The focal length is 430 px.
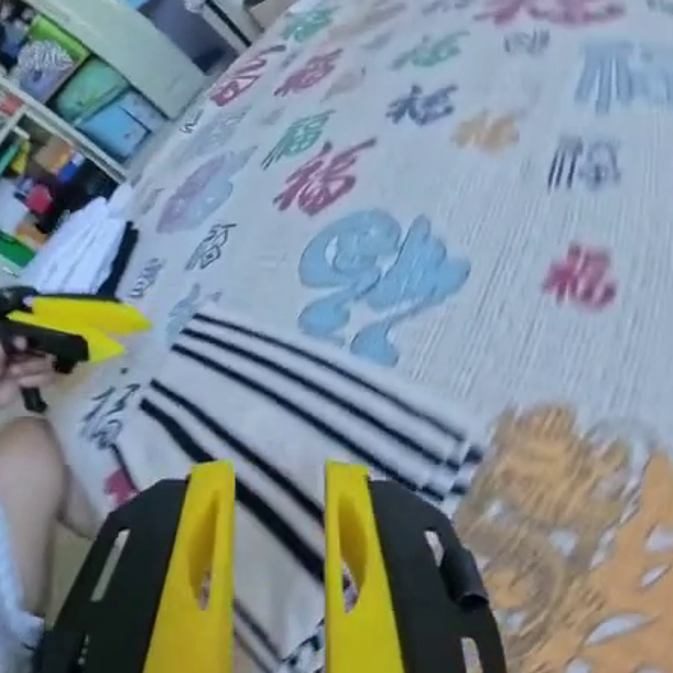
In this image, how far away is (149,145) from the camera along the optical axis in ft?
8.136

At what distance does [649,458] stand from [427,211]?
0.871 ft

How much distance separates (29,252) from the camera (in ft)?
7.100

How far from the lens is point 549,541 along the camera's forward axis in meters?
0.203

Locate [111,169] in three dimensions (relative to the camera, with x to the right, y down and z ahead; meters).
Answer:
(-1.225, -1.044, 2.251)

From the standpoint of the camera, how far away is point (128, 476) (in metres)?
0.402

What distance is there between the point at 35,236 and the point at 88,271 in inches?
85.92

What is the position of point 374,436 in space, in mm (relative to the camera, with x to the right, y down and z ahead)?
(27, 67, 289)

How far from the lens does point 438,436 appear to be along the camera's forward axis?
10.56 inches

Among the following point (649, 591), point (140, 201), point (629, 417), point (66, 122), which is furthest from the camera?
point (66, 122)

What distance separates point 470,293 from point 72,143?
8.499 feet

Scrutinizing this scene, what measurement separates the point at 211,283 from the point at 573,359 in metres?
0.395

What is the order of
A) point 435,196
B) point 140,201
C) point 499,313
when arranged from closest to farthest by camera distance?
point 499,313
point 435,196
point 140,201

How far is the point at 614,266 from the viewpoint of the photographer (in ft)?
0.897

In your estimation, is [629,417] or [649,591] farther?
[629,417]

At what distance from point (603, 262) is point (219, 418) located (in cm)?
33.6

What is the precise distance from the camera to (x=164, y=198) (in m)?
0.754

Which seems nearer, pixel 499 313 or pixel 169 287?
pixel 499 313

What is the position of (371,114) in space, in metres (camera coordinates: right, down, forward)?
(0.048, -0.281, 0.523)

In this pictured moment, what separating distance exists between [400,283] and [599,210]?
0.554 ft

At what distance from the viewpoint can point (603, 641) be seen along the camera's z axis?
15.9cm

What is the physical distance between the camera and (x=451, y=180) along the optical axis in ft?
1.289

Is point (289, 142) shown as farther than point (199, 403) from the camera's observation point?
Yes
